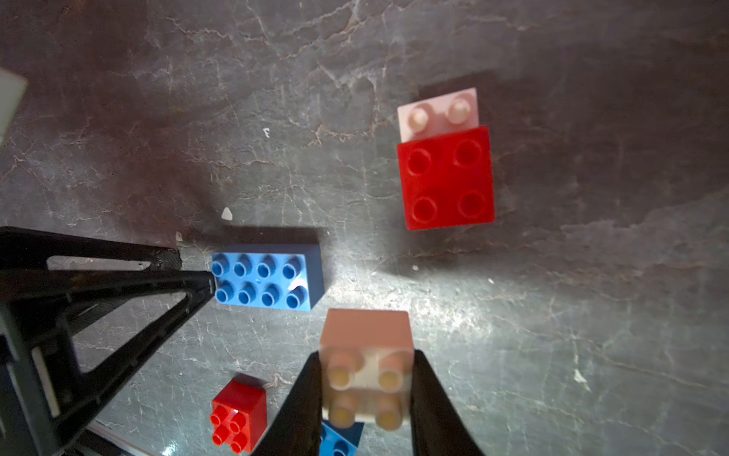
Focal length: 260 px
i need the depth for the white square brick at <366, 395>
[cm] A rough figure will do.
9
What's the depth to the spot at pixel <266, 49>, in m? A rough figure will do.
0.14
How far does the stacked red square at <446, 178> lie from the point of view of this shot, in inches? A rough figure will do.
4
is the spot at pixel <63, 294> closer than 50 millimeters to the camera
No
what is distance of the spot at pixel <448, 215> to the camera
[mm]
95
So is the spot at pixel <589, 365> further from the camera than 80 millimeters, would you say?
Yes
